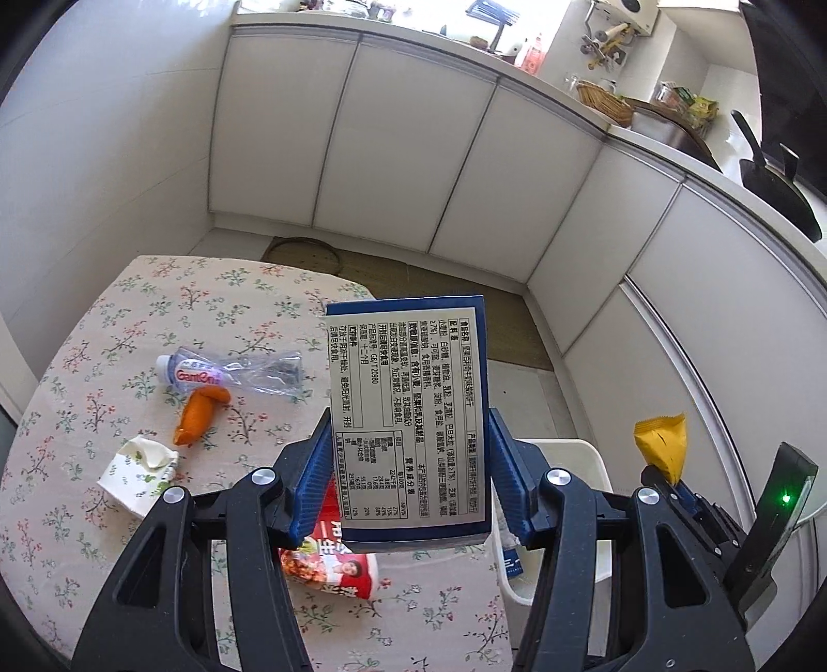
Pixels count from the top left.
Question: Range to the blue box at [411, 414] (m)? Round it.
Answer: 0.11 metres

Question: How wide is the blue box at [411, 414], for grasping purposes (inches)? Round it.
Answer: 2 inches

